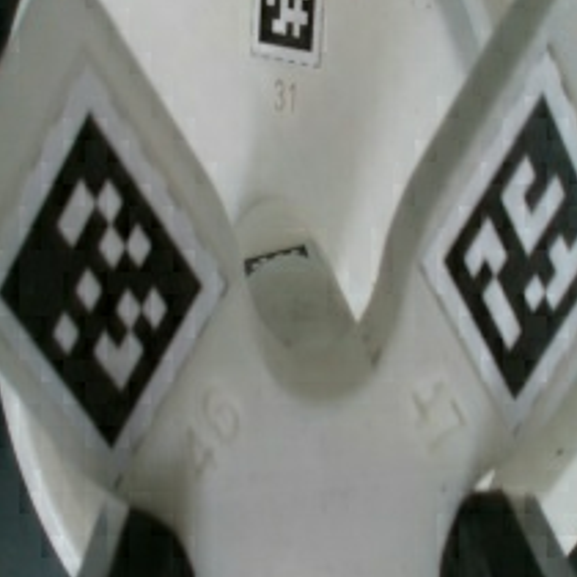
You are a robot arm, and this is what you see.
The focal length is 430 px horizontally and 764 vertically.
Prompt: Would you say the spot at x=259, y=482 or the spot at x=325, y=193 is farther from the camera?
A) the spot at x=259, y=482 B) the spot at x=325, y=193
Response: B) the spot at x=325, y=193

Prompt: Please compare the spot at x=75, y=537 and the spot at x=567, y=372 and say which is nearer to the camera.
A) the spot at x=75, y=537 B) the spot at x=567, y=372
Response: B) the spot at x=567, y=372

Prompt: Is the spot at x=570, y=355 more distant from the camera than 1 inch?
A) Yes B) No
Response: A) Yes

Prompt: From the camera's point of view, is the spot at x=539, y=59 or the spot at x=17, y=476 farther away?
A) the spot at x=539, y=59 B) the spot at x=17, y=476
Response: B) the spot at x=17, y=476

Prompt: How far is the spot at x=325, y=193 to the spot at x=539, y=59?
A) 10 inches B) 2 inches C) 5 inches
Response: C) 5 inches

